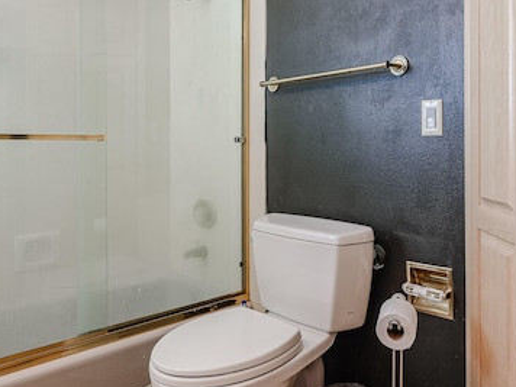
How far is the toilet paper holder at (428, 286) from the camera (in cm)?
145.8
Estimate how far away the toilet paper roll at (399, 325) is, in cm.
140.1
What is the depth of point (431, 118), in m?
1.45
